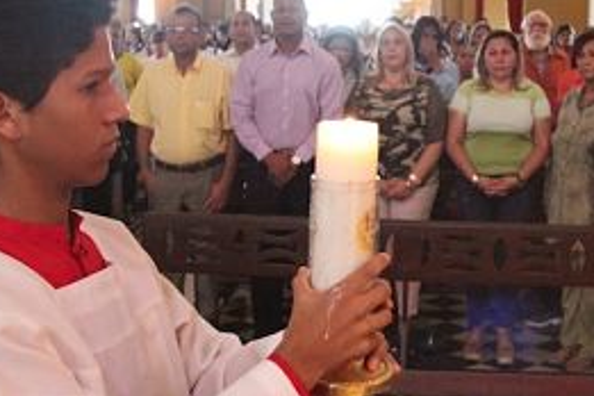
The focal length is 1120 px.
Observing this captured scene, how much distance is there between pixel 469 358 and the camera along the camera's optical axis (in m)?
5.34

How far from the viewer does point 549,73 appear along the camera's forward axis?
7.09 m

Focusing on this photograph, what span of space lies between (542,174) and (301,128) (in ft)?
3.99

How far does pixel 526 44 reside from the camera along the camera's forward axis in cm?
718

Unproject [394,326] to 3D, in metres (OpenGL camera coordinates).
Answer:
(0.48, -0.63, -5.49)

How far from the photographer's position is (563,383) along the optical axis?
176 inches

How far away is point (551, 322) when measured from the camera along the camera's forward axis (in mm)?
5945

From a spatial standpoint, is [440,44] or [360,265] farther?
[440,44]

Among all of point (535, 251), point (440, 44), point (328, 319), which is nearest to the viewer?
point (328, 319)

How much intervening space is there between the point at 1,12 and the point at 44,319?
0.39 meters

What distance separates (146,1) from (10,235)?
909 inches

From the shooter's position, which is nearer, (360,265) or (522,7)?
(360,265)

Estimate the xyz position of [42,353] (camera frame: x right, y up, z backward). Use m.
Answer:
(-0.30, -0.18, -1.36)

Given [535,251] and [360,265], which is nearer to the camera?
[360,265]

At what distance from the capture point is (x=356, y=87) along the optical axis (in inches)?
219

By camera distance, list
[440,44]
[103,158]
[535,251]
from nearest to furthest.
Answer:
[103,158]
[535,251]
[440,44]

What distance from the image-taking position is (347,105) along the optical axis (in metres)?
5.61

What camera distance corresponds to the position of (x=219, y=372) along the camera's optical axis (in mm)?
1698

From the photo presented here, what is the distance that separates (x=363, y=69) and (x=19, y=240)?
208 inches

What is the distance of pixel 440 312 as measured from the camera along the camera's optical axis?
6.30m

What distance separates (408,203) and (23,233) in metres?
3.89

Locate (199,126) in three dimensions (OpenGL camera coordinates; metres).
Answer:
(-0.49, 0.37, -5.80)

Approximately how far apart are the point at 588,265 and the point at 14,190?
3.25m
